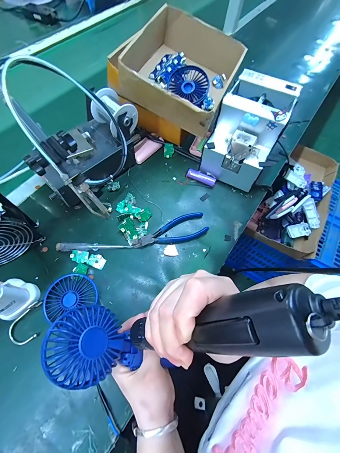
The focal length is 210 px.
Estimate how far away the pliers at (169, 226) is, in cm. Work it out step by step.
Opposite edges: (138, 238), (202, 217)
Real size across the view: about 13.6 cm
Size in pixels = sqrt((202 - 138)^2 + (238 - 217)^2) = 67 px
Depth = focal length * real size / size in pixels = 210 * 13.6 / 67 = 42.6 cm
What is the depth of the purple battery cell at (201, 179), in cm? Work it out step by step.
Opposite edges: (186, 172), (215, 183)
Real size across the view: about 7.1 cm
Size in pixels = sqrt((215 - 186)^2 + (183 - 172)^2) = 31 px
Depth = focal length * real size / size in pixels = 210 * 7.1 / 31 = 48.1 cm
